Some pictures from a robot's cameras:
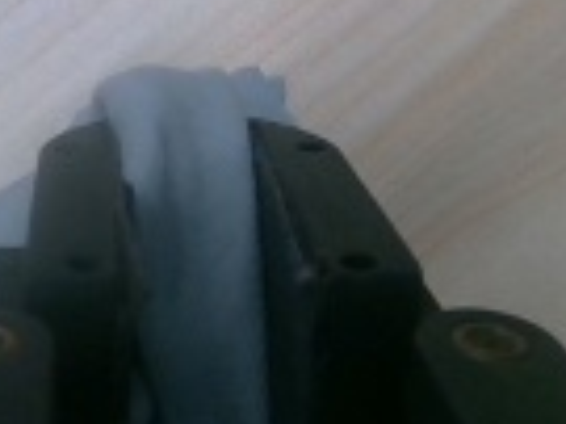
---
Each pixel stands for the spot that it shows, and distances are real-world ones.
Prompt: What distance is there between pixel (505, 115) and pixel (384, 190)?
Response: About 3 centimetres

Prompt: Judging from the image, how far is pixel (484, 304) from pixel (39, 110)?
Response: About 10 centimetres

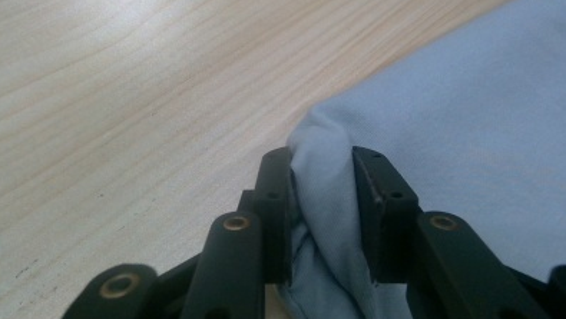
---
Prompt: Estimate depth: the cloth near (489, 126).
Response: About 13 centimetres

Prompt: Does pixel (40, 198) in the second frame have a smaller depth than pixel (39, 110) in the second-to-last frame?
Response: Yep

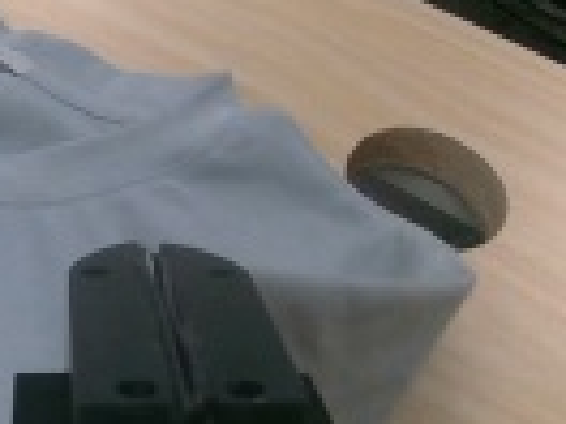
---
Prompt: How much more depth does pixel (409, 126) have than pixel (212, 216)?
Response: About 5 centimetres

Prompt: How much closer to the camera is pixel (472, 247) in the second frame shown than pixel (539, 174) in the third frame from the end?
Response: 13 centimetres

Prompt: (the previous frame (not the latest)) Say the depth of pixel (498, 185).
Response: About 11 centimetres

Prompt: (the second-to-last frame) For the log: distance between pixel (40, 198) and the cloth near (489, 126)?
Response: About 17 centimetres

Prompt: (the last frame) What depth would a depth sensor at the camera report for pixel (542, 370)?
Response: About 27 centimetres

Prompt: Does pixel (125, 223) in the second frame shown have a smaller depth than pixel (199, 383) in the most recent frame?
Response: Nope

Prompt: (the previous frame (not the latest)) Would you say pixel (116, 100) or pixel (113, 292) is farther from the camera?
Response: Pixel (116, 100)

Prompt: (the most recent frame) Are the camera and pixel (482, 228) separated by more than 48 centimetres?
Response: Nope

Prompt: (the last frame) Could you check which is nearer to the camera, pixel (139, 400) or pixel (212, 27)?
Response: Pixel (139, 400)

